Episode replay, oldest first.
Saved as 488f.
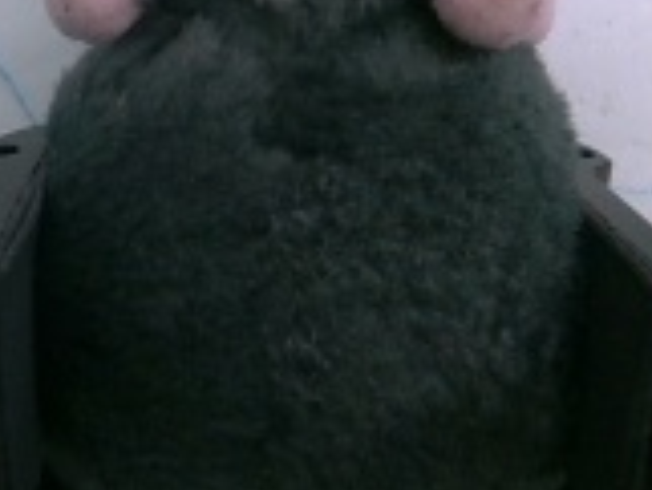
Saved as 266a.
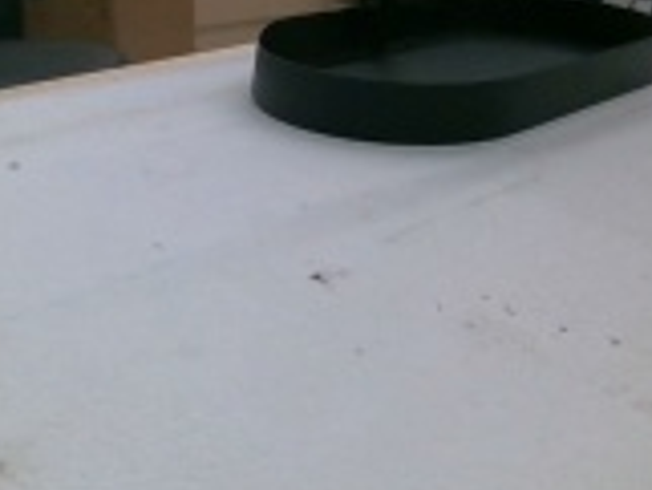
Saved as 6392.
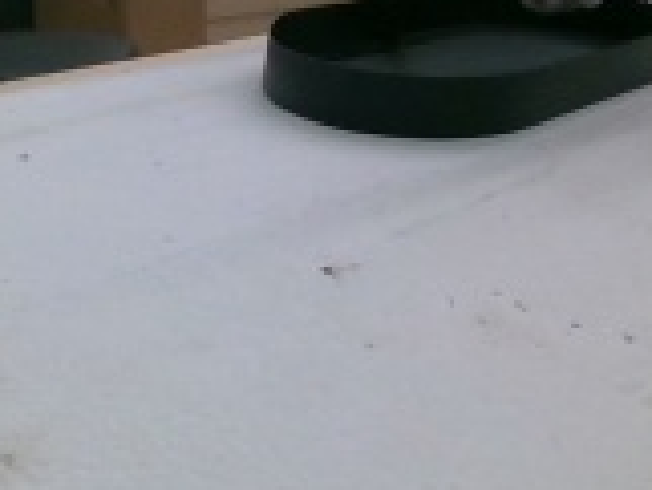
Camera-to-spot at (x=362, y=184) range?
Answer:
362 mm
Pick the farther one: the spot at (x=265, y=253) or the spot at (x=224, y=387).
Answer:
The spot at (x=265, y=253)
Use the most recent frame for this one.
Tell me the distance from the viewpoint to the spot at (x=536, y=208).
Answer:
352 mm
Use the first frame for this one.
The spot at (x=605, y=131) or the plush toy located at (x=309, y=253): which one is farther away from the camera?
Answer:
The spot at (x=605, y=131)
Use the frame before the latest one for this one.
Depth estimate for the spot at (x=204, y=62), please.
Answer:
543 mm
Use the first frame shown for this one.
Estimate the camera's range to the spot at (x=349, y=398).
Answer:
66 mm
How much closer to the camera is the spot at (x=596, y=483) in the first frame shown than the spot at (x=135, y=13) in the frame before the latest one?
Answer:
2273 mm
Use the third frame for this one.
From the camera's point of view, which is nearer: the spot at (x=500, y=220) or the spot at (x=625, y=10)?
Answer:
The spot at (x=500, y=220)
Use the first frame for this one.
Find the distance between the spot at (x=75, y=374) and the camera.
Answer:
70 mm
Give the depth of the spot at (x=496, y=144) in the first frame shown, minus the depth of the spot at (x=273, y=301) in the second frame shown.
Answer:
-210 mm
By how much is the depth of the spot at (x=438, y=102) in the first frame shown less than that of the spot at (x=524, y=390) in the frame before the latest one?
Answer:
180 mm
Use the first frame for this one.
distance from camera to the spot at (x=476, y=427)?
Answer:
71 mm
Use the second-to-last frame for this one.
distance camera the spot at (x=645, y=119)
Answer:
477 mm
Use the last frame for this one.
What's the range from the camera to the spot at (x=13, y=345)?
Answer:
240 mm
